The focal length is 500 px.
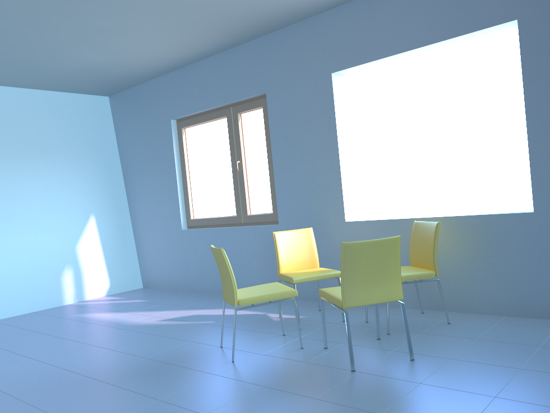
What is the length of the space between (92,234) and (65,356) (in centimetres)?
266

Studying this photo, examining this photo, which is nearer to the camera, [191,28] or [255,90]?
[191,28]

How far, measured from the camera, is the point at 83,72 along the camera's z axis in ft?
17.4

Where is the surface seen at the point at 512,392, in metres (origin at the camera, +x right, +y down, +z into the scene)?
(1.07, 0.83, 2.22)

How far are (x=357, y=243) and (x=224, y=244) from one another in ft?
9.16

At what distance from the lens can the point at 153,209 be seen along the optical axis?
239 inches

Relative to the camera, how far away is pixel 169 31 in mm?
4331

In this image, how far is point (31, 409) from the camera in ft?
8.49

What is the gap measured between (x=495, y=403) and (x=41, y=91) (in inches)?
224

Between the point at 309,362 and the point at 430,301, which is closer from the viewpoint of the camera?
the point at 309,362

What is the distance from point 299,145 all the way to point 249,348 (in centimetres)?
197

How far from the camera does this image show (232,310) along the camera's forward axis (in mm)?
4481

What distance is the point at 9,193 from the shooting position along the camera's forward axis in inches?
211

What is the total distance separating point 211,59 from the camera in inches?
204

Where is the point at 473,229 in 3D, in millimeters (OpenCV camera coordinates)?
(1415, 166, 3536)

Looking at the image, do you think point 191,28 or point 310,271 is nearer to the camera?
point 310,271

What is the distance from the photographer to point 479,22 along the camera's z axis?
341cm

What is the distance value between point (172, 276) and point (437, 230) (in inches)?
138

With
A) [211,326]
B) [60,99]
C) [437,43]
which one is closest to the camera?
[437,43]

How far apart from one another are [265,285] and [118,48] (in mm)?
2758

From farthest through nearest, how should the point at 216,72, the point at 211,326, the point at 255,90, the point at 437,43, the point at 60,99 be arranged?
the point at 60,99 → the point at 216,72 → the point at 255,90 → the point at 211,326 → the point at 437,43

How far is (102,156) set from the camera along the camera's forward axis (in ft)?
20.6

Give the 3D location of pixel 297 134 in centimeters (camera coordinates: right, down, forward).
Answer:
(21, -65, 451)
